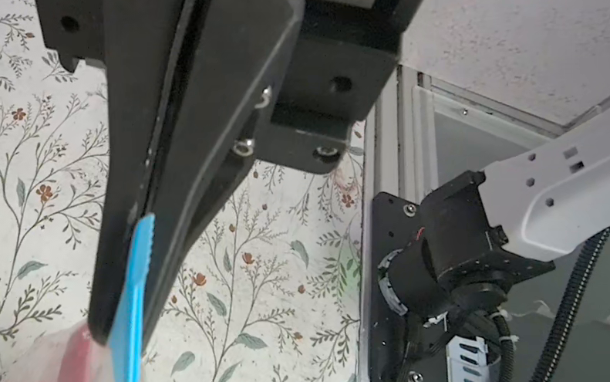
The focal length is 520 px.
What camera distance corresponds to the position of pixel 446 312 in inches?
21.89

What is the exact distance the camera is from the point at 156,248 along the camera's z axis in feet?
0.345

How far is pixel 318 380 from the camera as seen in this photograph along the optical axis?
1.617ft

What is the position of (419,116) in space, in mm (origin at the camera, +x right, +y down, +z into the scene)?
(130, -89, 734)

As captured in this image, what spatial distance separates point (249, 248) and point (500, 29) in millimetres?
420

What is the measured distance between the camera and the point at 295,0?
0.120m

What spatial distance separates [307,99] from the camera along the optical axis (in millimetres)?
159

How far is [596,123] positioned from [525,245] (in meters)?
0.087

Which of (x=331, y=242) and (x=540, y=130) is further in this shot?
(x=540, y=130)

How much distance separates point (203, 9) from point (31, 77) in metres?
0.466

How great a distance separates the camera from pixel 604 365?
0.657 meters

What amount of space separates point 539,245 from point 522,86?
0.409 m

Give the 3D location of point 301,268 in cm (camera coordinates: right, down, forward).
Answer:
(-1.0, 7.1, 54.2)

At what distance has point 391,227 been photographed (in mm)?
609

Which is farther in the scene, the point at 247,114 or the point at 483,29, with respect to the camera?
the point at 483,29

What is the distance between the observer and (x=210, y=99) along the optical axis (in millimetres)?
111

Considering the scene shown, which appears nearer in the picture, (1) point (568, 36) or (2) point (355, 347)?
(2) point (355, 347)
